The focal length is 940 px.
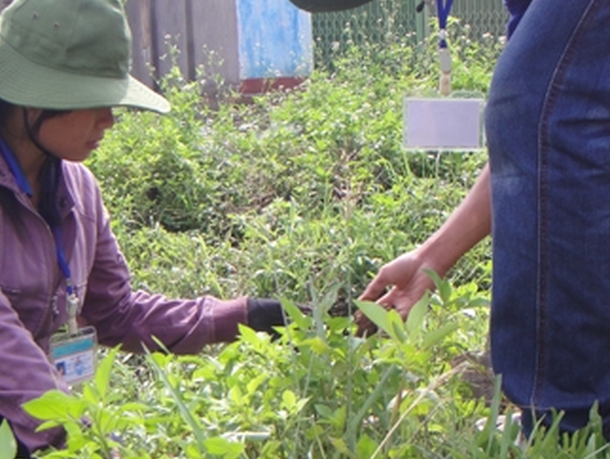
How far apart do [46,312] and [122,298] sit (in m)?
0.31

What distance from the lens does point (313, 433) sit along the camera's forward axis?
1.29 meters

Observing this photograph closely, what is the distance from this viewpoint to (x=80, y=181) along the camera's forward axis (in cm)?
237

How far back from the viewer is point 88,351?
7.41 feet

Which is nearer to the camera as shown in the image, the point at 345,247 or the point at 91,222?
the point at 91,222

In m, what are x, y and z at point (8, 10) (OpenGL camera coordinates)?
(-0.66, 0.49, -2.06)

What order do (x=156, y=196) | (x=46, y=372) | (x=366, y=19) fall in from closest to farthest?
(x=46, y=372) < (x=156, y=196) < (x=366, y=19)

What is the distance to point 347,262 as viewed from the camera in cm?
288

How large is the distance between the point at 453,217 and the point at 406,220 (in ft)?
5.53

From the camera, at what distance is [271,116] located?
18.0 feet

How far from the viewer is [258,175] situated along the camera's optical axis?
4561 mm

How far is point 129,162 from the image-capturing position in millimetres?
4646

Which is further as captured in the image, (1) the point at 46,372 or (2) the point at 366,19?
(2) the point at 366,19

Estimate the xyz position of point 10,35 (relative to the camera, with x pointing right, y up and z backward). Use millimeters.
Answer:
(-645, 425, -2040)

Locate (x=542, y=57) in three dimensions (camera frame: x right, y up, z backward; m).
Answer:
(0.36, 0.26, -1.37)

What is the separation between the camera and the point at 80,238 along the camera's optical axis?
2.29 metres

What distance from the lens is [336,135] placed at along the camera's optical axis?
4620 mm

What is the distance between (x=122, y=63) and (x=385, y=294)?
2.57 ft

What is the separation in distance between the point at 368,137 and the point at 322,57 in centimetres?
680

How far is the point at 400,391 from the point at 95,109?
106 cm

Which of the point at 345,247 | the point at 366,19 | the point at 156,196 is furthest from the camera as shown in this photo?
the point at 366,19

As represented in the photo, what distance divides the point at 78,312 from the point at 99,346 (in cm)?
22

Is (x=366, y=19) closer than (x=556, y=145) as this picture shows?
No
